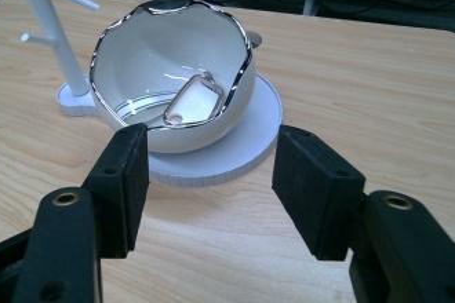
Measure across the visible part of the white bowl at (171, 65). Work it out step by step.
Physical span ≈ 13.0 cm
Edge pixels: (90, 75), (254, 75)
Span in the image = 254 - 90 = 164 px
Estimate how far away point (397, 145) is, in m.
0.266
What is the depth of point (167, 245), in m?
0.232
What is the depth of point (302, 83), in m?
0.334
